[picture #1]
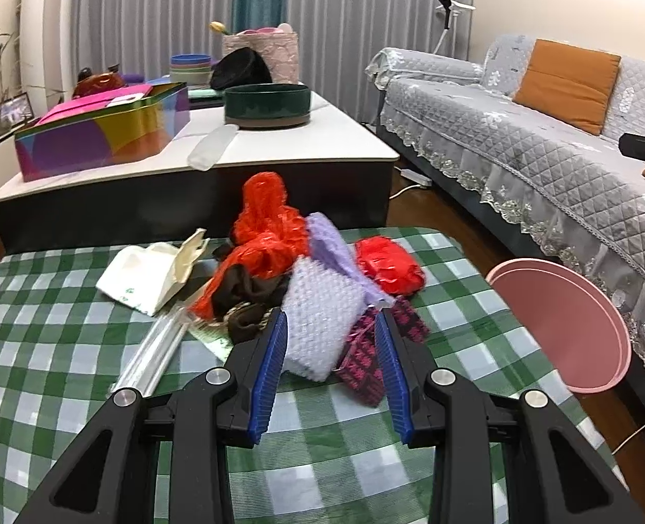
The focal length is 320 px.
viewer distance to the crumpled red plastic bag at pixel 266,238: 27.6 cm
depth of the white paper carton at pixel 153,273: 31.1 cm
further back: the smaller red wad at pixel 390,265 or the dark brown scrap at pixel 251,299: the smaller red wad
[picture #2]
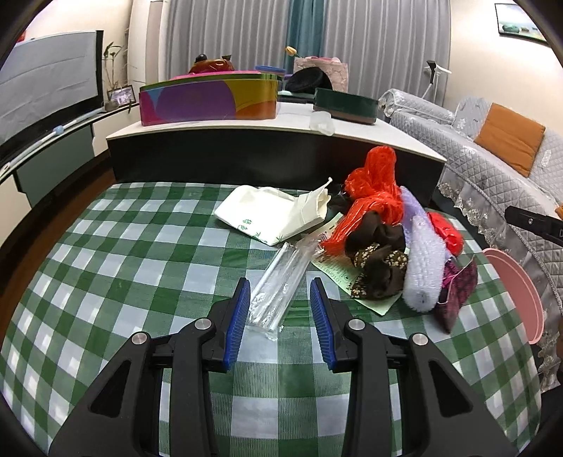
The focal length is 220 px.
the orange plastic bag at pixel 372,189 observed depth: 23.1 cm
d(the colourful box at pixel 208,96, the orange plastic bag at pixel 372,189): 26.9 cm
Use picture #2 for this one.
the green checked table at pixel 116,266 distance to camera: 18.8 cm
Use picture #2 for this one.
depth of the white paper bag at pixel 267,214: 26.9 cm
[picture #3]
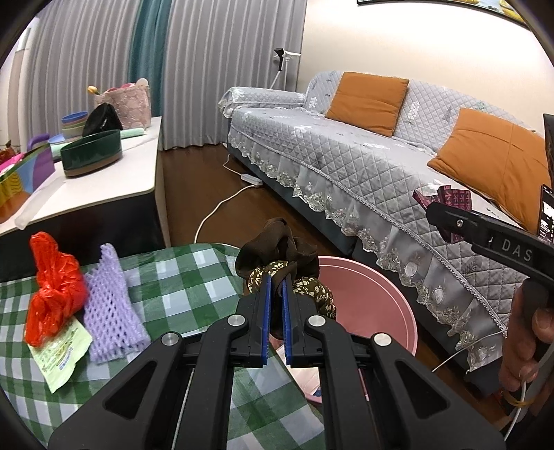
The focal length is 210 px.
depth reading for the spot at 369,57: 109.9 cm
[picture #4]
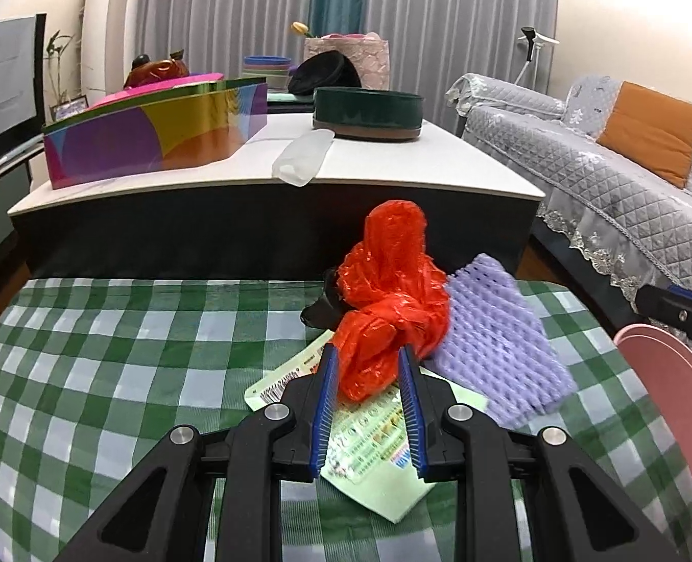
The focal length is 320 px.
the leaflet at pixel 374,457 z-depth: 16.1 cm
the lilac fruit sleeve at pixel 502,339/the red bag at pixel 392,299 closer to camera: the red bag
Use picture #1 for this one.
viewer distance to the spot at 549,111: 101.1 cm
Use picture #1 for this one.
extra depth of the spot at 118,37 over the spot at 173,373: 115.1 cm
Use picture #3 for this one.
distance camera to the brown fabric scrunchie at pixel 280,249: 14.2 cm
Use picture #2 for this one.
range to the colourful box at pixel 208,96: 27.0 cm
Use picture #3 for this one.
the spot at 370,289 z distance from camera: 34.9 cm
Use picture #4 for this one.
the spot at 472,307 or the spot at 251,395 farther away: the spot at 472,307
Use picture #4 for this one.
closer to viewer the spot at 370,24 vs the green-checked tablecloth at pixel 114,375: the green-checked tablecloth at pixel 114,375
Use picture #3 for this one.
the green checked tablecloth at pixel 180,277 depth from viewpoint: 25.2 cm
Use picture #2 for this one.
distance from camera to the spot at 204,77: 25.1 cm
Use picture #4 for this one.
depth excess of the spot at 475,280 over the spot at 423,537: 11.5 cm
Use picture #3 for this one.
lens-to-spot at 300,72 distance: 187.4 cm
